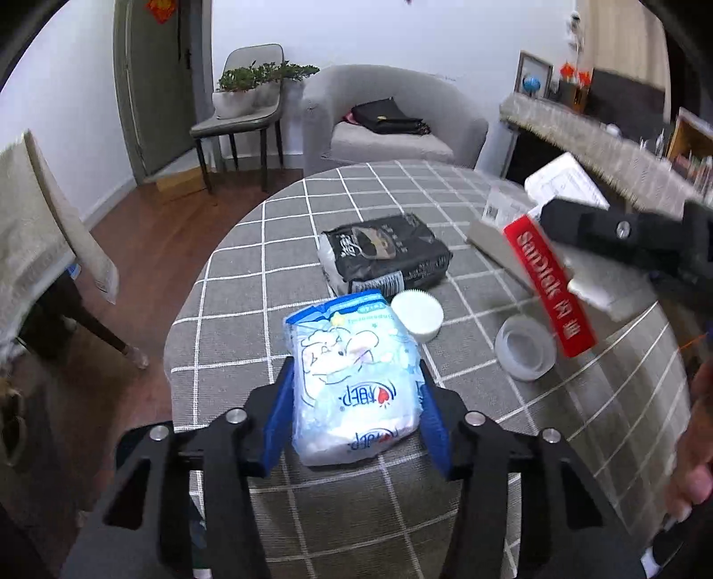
Is the spot at pixel (251, 244) nearer the camera than the spot at pixel (366, 454), or is it the reverse?
Options: the spot at pixel (251, 244) | the spot at pixel (366, 454)
the spot at pixel (366, 454)
Depth check: which is nearer the camera, the spot at pixel (385, 188) or the spot at pixel (178, 152)?
Options: the spot at pixel (178, 152) | the spot at pixel (385, 188)
the spot at pixel (385, 188)
Give the depth of the spot at pixel (256, 98) relative to the camera.
Options: 291.0 cm | 485.6 cm | 174.4 cm | 104.5 cm
104.5 cm
how far the spot at pixel (256, 98) from the spot at pixel (519, 170)
Options: 143.6 cm | 211.6 cm
143.6 cm
